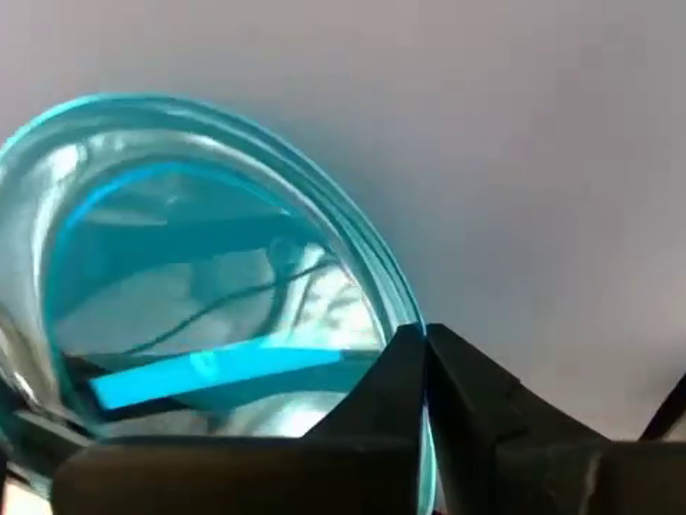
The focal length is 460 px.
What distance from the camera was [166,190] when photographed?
13.5 cm

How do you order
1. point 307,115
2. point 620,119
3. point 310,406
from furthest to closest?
point 310,406 > point 307,115 > point 620,119

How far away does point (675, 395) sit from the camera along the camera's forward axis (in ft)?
0.404

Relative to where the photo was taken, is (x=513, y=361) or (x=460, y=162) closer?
(x=460, y=162)

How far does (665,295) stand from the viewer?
112 mm

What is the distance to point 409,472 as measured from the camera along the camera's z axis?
1.36 inches

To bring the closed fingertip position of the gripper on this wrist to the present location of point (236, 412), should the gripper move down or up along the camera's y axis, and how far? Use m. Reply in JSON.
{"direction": "down", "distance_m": 0.029}

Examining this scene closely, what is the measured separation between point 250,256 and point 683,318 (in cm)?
11.9

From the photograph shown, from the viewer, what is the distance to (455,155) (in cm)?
11.3

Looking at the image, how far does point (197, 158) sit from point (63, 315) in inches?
2.88

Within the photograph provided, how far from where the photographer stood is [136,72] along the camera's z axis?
13.0 cm

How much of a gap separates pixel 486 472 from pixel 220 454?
41mm

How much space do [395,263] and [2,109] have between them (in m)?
0.131

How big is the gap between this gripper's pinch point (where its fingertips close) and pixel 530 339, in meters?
0.042

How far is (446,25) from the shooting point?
0.332 ft

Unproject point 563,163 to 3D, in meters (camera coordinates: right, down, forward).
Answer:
(0.053, -0.022, 0.106)

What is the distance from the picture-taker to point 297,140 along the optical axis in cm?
12.4

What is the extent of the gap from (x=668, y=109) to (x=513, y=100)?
0.033 metres

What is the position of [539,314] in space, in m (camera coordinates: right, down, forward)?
(0.055, 0.016, 0.125)

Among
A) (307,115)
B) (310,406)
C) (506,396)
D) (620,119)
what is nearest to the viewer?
(506,396)

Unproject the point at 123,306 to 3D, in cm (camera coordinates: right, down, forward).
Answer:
(-7.0, 1.6, 15.2)

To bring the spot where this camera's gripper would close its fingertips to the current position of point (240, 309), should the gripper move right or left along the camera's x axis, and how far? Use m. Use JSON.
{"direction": "left", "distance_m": 0.049}

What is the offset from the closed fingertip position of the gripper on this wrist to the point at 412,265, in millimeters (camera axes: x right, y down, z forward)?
(2, -18, 22)

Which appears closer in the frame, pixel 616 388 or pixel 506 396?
pixel 506 396

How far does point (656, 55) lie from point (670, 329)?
7.0 cm

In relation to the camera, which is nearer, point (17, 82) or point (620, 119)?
point (620, 119)

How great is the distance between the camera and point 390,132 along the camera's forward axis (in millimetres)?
116
